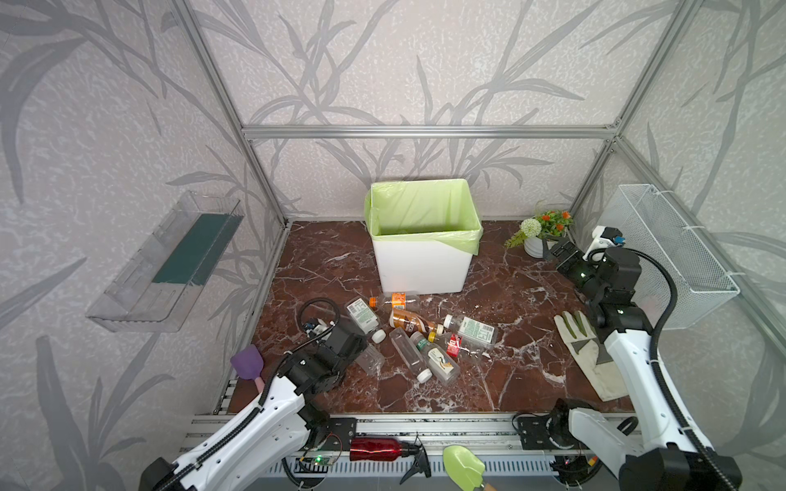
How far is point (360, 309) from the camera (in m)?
0.936
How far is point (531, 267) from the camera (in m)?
1.096
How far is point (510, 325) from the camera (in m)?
0.949
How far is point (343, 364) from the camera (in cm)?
64.3
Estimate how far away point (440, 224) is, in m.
1.041
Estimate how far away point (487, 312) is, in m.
0.975
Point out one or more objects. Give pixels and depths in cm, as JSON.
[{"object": "clear square bottle white cap", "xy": [409, 354], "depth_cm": 81.4}, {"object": "brown tea bottle", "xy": [399, 318], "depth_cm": 89.4}, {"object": "potted flower white pot", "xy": [534, 233], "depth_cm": 100.3}, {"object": "white bin with green liner", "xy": [426, 234], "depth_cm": 76.8}]
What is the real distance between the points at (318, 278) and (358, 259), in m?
0.155
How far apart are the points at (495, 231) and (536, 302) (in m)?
0.331
